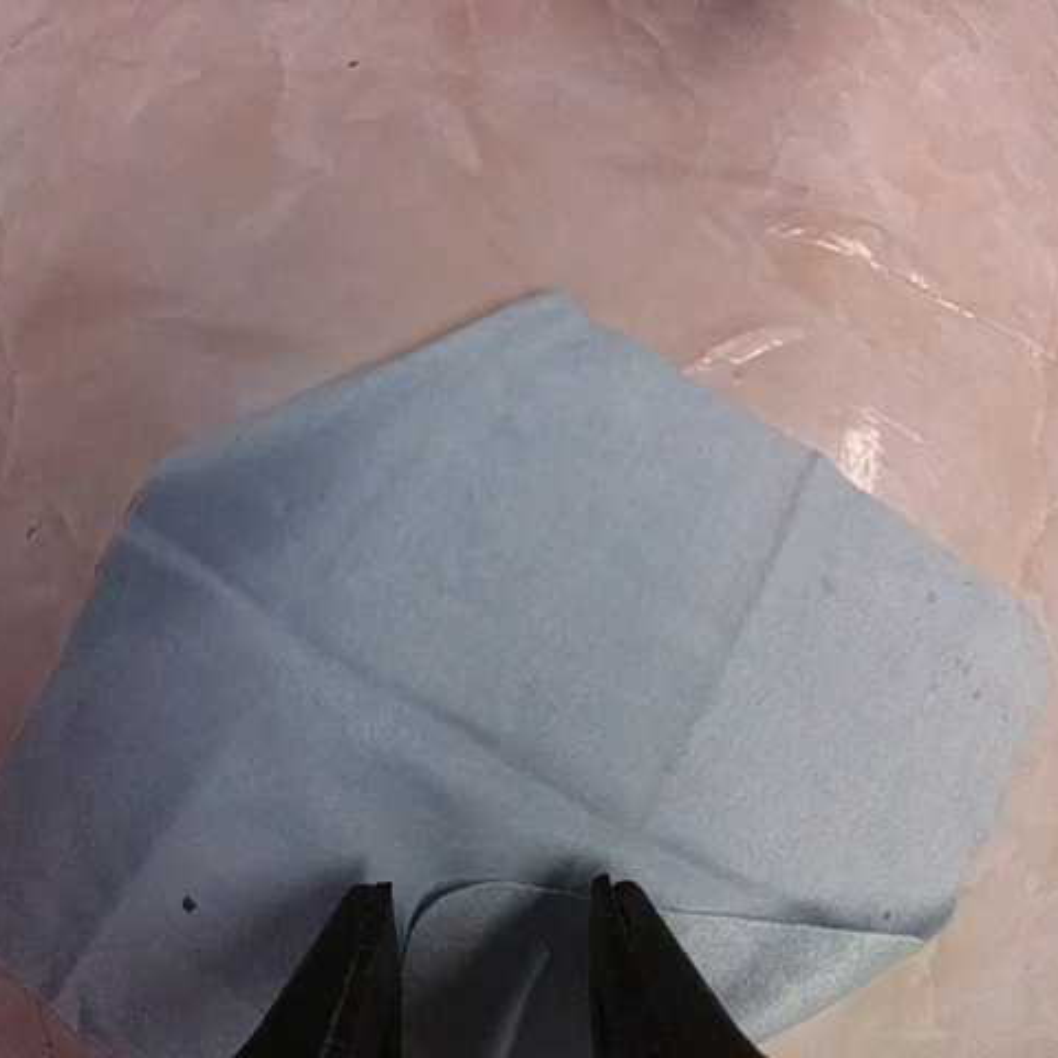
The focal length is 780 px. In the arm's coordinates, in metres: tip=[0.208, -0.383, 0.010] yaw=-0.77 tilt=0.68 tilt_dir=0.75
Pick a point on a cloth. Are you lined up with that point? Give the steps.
Cloth: pixel (499, 622)
Going straight down, the gripper lands at: (493, 913)
Gap right in the picture ≈ 0.002 m
Gap up in the picture ≈ 0.040 m
Picture right, in the arm's axes = (cos(yaw), sin(yaw)) = (cos(-0.77), sin(-0.77)) = (0.718, -0.696)
Picture up, in the arm's axes = (-sin(yaw), cos(yaw)) = (0.696, 0.718)
Move = gap right · picture right + gap up · picture up = 0.002 · (0.718, -0.696) + 0.040 · (0.696, 0.718) = (0.029, 0.027) m
Target = tip + move = (0.208, -0.383) + (0.029, 0.027) = (0.237, -0.356) m
Distance to move = √(0.029² + 0.027²) = 0.040 m
Lined up (within 0.02 m)? 0.040 ≥ 0.02, so no
